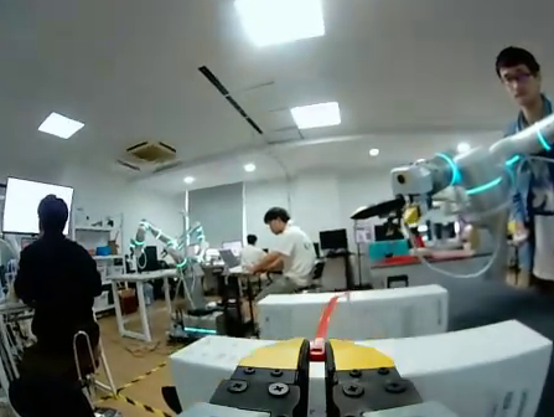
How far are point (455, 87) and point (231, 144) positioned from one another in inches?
131.23

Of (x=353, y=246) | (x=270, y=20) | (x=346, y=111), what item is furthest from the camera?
(x=353, y=246)

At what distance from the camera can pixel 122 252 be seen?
13.606 ft

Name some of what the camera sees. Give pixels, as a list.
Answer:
- tape (325, 315)

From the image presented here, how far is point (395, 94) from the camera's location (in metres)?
2.76

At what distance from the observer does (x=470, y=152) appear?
515mm

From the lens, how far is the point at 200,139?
12.414ft

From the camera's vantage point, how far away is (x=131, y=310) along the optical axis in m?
3.83

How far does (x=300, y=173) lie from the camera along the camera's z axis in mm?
5456

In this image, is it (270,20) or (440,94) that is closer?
(270,20)

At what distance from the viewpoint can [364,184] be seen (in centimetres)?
511.0

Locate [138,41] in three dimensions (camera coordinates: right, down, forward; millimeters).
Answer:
(-1228, -1395, 1650)

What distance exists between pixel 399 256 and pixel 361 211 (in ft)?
4.97

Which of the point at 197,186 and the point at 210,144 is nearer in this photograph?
the point at 210,144

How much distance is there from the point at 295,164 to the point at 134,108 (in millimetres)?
3170

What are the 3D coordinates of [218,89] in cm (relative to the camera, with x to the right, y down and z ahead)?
(-66.1, -126.6, 258.2)

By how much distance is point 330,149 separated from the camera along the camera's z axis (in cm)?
434.3

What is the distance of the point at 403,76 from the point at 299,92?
46.57 inches
